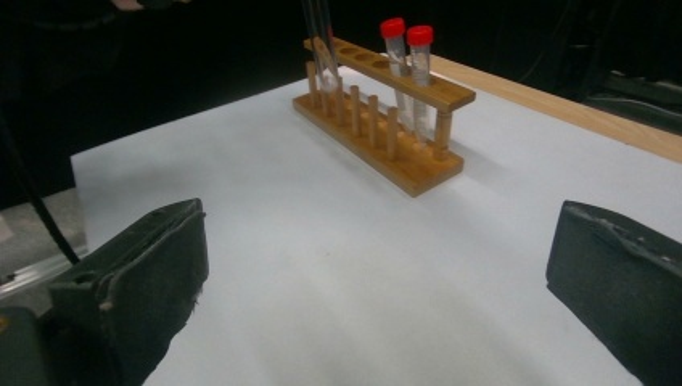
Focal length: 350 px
Query: Identify whichever of the spot at [160, 324] and the spot at [518, 307] lies farther from the camera.
Result: The spot at [518, 307] lies farther out.
Query: What distance separates the spot at [274, 98] from the camera, in centimeters?
Result: Maybe 51.4 centimeters.
Query: Camera distance of the spot at [155, 258], in centimeters?
Result: Its depth is about 6.7 centimeters.
Query: Which is at a greater distance from the camera, the spot at [518, 53] or the spot at [481, 272]?
Result: Probably the spot at [518, 53].
Query: I'm wondering how far the spot at [518, 53] is from the spot at [274, 98]. Give it in centimeters.
Result: ~125.8 centimeters
Query: From the camera, how far is the spot at [464, 320], in centimeters?
Result: Approximately 23.2 centimeters.
